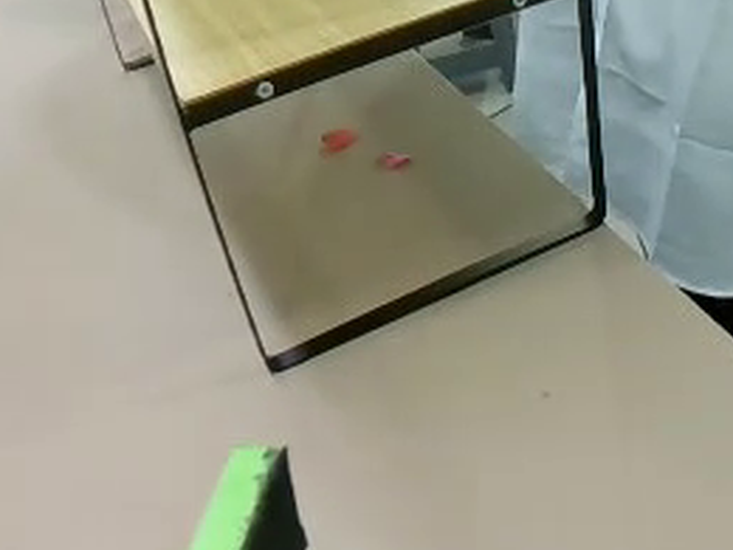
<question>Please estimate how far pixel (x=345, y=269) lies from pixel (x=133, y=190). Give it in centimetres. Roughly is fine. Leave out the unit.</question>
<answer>19</answer>
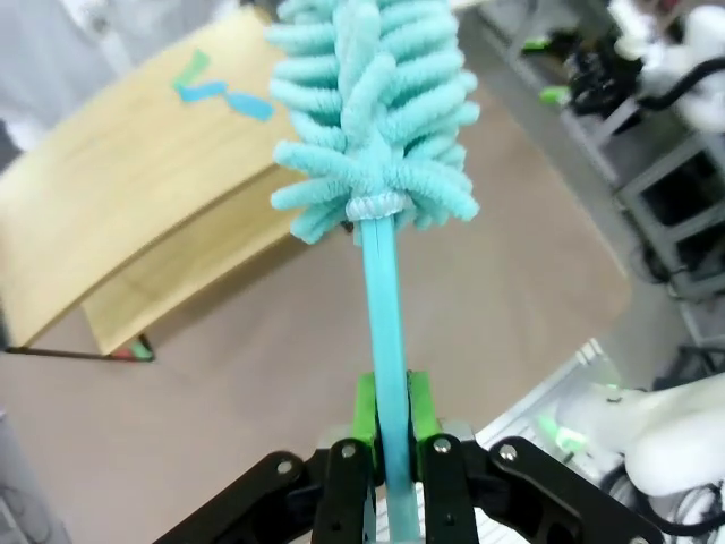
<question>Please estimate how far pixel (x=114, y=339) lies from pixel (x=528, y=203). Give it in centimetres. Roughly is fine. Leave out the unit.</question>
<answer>71</answer>
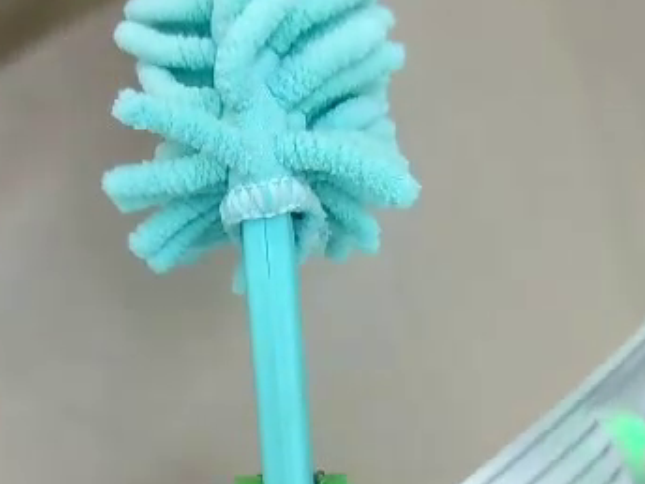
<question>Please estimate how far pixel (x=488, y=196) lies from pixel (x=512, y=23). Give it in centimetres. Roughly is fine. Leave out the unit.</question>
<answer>15</answer>
